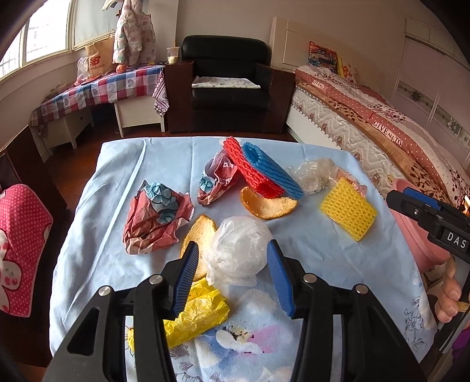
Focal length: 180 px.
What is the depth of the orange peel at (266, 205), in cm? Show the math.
Physical span ≈ 6.4 cm
Edges: (240, 198), (290, 212)
Span in pixels = √((290 - 240)² + (212 - 198)²) = 52 px
Depth = focal length × physical span / span in pixels = 180 × 6.4 / 52 = 22.2 cm
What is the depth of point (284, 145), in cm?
33.0
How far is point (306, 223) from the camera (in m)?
0.223
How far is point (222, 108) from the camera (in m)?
1.142
